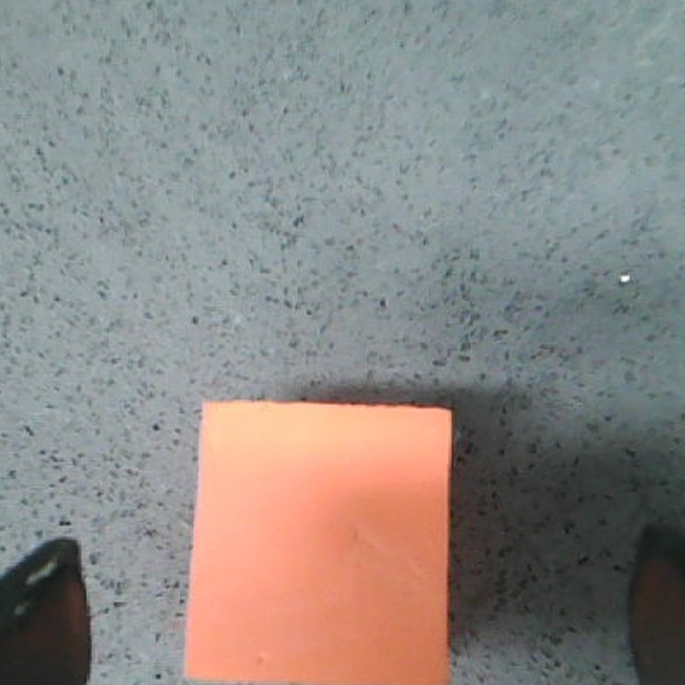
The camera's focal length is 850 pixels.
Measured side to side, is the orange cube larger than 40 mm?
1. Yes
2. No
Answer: 1. Yes
